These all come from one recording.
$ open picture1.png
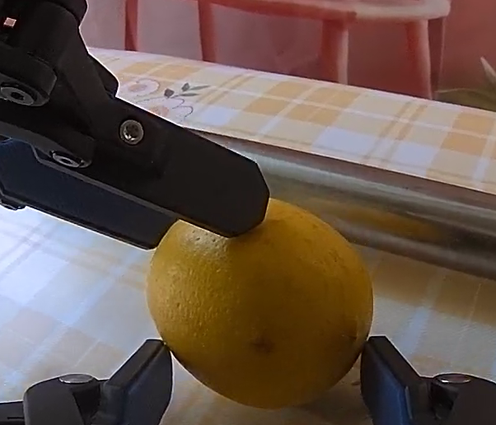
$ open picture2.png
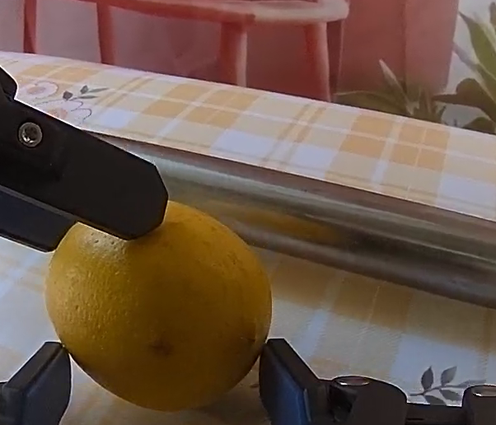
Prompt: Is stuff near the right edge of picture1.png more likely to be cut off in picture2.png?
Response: no

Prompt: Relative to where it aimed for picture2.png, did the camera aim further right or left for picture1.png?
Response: left

